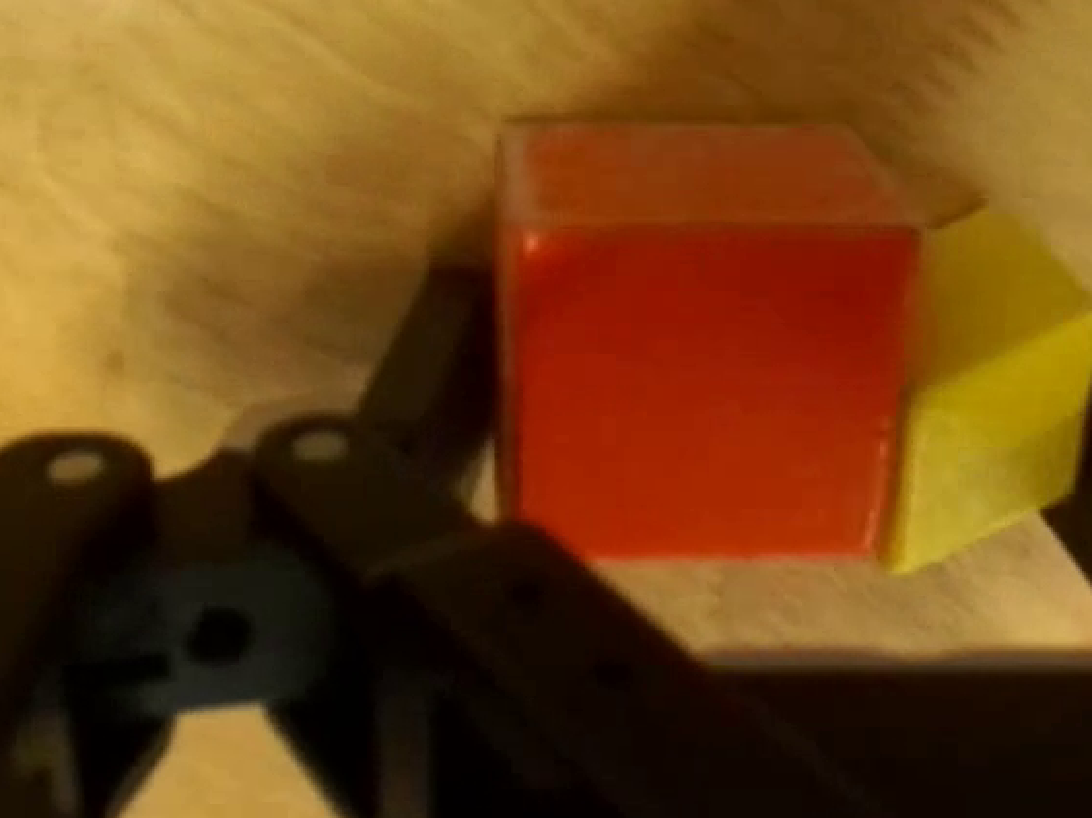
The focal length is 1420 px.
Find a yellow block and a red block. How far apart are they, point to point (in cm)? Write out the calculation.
Yellow block: pixel (999, 401), depth ≈ 13.7 cm
Red block: pixel (716, 391), depth ≈ 13.3 cm
Gap in the image plane ≈ 2.8 cm
Depth gap = 13.7 - 13.3 = 0.4 cm
Total distance = √(gap in the image plane² + depth gap²) = √(2.8² + 0.4²) = 2.8 cm
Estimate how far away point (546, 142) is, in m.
0.144
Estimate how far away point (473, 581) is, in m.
0.094
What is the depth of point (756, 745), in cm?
7.7
